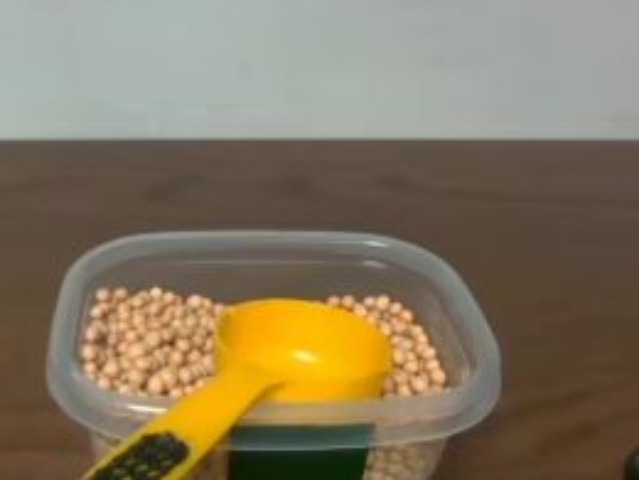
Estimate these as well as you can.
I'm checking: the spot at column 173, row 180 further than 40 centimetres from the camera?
Yep
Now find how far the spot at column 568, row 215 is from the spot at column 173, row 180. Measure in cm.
26.7
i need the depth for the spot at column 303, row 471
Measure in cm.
27.2
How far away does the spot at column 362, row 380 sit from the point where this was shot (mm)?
272
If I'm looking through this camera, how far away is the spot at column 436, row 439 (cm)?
26.6
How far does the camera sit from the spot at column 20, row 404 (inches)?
13.5
